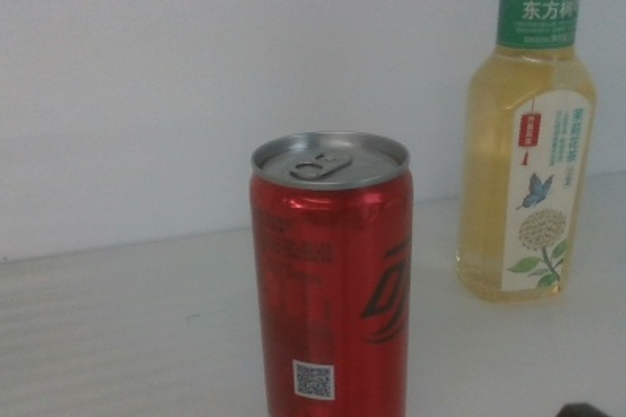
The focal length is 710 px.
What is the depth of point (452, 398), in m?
0.363
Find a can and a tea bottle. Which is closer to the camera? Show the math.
Can: pixel (329, 329), depth ≈ 23.2 cm
Tea bottle: pixel (529, 158), depth ≈ 38.7 cm
Compare the depths: 23.2 < 38.7
Answer: can
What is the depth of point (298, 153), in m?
0.234
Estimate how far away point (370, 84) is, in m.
0.518
